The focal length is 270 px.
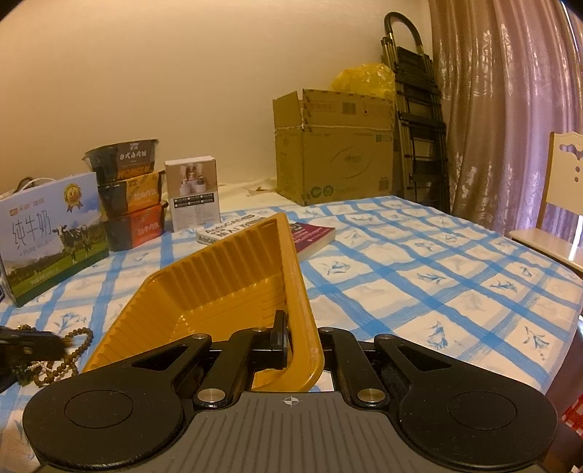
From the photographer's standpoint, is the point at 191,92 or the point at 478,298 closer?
the point at 478,298

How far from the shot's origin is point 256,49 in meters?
1.08

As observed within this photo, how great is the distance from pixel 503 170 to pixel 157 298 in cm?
168.1

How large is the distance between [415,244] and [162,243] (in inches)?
22.97

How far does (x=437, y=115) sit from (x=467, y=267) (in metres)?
1.54

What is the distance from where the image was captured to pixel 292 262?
0.569ft

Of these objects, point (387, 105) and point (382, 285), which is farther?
point (387, 105)

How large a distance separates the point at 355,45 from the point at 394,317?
1.62 metres

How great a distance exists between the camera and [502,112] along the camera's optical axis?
3.478 feet

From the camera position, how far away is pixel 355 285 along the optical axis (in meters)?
0.41

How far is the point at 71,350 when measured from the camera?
0.814ft

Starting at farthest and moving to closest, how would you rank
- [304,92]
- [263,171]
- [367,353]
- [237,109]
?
[263,171] > [237,109] > [304,92] > [367,353]

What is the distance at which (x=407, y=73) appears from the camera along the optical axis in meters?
1.32

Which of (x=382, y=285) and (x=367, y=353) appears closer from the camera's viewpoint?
(x=367, y=353)

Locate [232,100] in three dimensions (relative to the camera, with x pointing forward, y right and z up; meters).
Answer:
(1.143, -0.281, 0.725)

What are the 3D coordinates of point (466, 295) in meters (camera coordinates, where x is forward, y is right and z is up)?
(0.364, 0.277, -0.069)

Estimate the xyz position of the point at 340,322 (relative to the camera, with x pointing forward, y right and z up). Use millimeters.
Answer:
(327, 61, -88)

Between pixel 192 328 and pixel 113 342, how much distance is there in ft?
0.32

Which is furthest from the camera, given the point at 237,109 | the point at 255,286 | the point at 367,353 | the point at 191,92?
the point at 237,109

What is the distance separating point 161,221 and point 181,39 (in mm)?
986

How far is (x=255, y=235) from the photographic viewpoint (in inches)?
11.76

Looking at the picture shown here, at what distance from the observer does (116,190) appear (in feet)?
1.71

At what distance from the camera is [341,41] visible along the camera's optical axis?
47.63 inches
